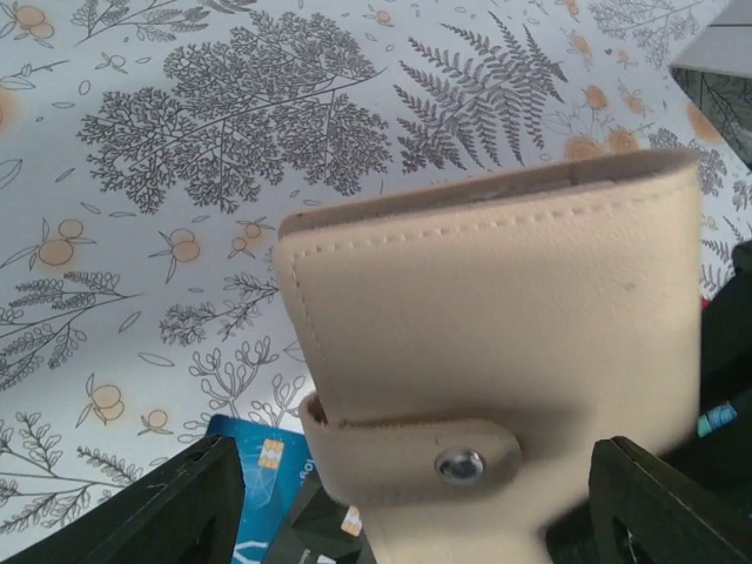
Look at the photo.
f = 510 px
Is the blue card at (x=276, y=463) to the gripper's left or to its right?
My answer: left.
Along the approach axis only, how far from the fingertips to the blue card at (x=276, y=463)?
Looks like 8.7 cm.
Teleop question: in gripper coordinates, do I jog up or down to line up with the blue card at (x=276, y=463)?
Go down.
